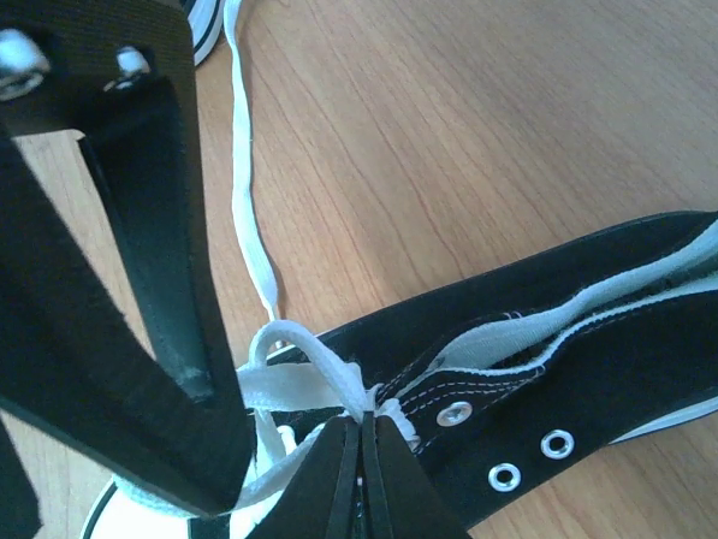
Point (x=119, y=503) nearer to the lens than point (x=557, y=469)? True or false?
Answer:
False.
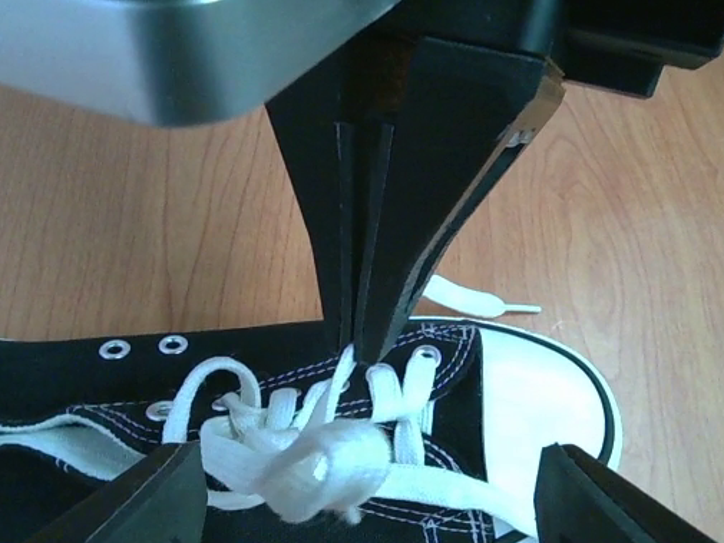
Point (x=374, y=43) nearer to the lens than point (x=681, y=196)? True or false?
Answer:
True.
